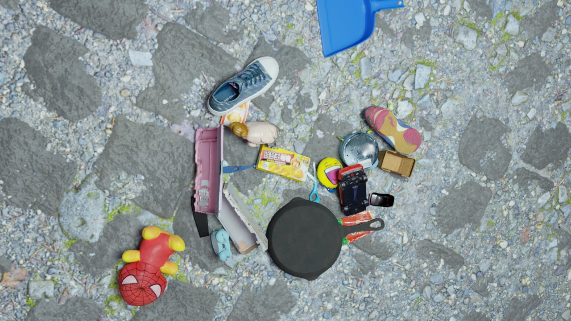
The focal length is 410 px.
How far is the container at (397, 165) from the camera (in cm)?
127.9
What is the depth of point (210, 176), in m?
1.04
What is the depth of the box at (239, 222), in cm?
116.4
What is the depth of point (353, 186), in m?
1.20
